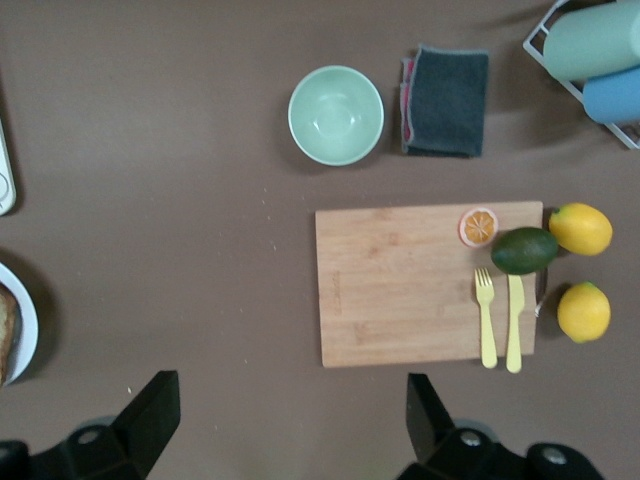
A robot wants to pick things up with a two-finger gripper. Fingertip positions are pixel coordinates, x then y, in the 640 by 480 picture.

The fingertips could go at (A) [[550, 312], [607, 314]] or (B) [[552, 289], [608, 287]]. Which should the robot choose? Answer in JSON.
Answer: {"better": "A", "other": "slips"}

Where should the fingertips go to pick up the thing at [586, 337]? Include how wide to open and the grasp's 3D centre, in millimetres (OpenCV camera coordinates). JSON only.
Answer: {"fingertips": [[559, 291], [609, 297]], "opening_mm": 77, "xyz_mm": [386, 78, 564]}

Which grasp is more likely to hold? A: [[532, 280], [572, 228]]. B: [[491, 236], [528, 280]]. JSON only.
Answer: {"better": "B", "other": "slips"}

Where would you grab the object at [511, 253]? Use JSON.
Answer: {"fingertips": [[513, 280], [530, 220]]}

